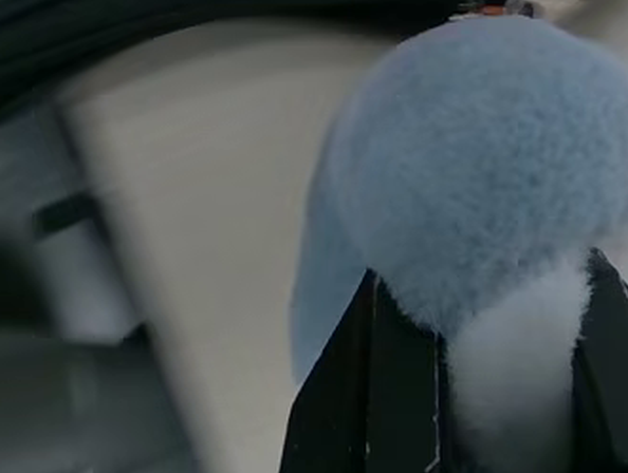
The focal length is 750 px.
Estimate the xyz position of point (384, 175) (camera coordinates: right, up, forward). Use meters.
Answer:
(0.007, 0.006, 0.074)

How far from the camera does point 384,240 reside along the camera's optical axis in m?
0.074

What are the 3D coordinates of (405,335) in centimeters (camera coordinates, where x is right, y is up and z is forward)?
(0.9, -0.9, 7.0)

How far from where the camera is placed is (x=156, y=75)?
17.7 centimetres

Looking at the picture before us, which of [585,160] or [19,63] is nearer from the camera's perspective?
[585,160]

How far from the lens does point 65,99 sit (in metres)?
0.178

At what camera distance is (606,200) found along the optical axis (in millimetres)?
72

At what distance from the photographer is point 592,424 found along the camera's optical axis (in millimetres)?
63

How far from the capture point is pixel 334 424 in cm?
6.6

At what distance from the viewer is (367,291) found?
2.98 inches

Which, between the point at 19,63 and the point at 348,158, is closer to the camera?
the point at 348,158

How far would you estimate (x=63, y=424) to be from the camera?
0.415 metres

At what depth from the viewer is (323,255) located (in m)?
0.102

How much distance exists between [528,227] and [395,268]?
0.044 ft

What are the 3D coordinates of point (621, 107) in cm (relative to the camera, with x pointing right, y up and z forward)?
(3.3, 1.4, 7.7)

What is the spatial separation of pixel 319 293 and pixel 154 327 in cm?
7.4

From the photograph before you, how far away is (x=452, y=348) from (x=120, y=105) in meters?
0.129

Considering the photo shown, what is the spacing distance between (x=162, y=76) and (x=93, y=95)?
1.6cm
